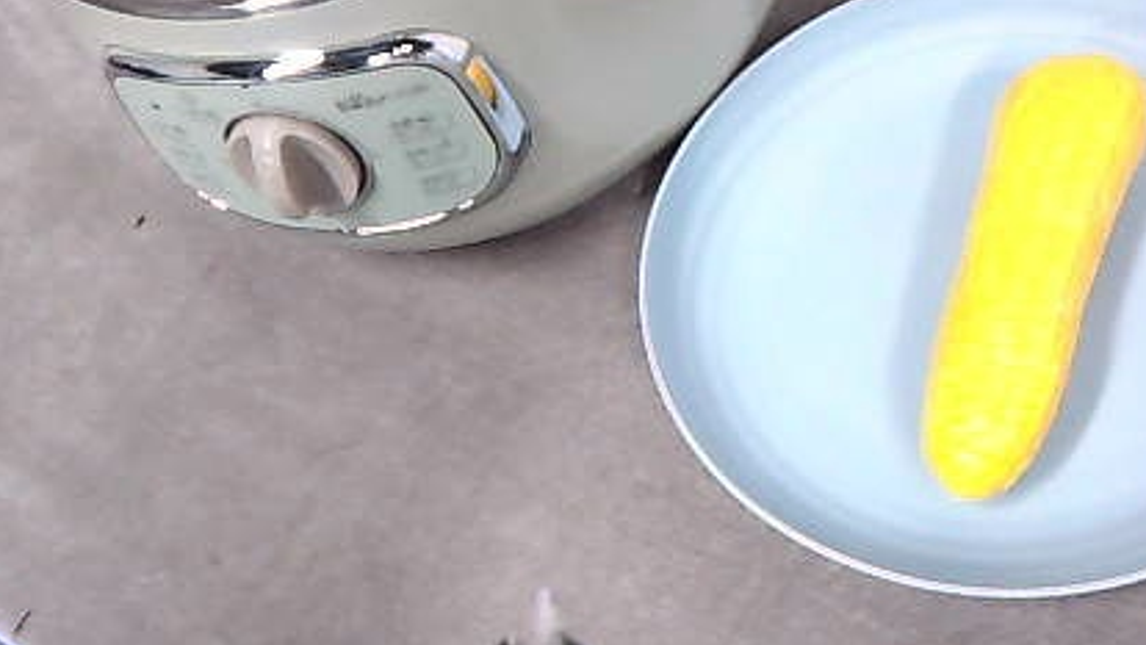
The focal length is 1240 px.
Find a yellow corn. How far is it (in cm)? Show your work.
Position in the image: (1075, 120)
Endpoints: (951, 491), (1097, 55)
Span in pixels = √((1097 - 951)² + (491 - 55)²) = 460 px
Actual span ≈ 13.0 cm
Depth = focal length × actual span / span in pixels = 1240 × 13.0 / 460 = 35.0 cm
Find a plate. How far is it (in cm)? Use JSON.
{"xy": [815, 197], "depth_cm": 39.6}
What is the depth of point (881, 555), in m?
0.34
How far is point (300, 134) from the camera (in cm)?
34.4
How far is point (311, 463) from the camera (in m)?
0.42
